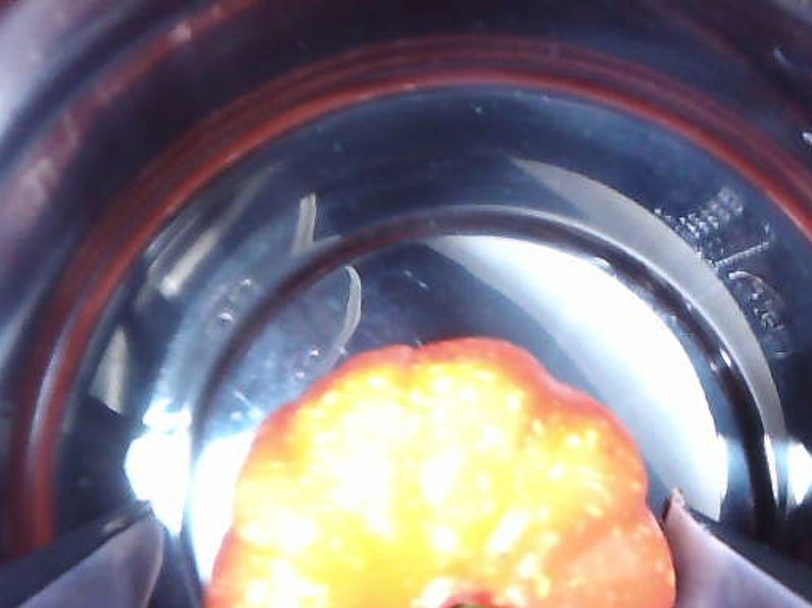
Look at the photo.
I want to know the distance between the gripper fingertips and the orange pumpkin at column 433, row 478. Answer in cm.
about 3.7 cm
